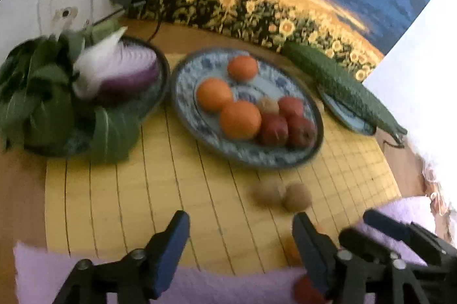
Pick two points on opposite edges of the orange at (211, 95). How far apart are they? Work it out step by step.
True span ≈ 3.3 cm
Opposite edges: (199, 105), (227, 83)
Span in the image = sqrt((227 - 199)^2 + (105 - 83)^2) = 36 px
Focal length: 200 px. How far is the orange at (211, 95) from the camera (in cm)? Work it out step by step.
Distance from the camera = focal length * true span / span in the image = 200 * 3.3 / 36 = 18.3 cm
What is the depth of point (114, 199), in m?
0.12
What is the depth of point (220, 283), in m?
0.12
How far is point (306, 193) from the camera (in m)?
0.16
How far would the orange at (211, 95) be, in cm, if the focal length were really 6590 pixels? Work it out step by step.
Distance from the camera = focal length * true span / span in the image = 6590 * 3.3 / 36 = 604.1 cm
